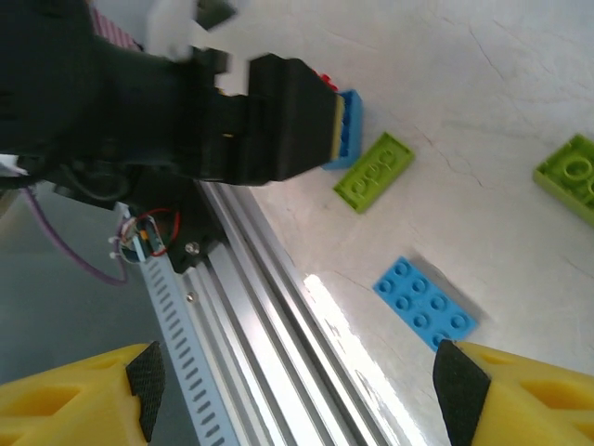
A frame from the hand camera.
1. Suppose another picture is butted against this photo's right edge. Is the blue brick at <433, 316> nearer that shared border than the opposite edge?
yes
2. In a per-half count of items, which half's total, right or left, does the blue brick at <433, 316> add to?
right
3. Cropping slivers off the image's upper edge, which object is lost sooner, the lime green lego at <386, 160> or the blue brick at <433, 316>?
the lime green lego
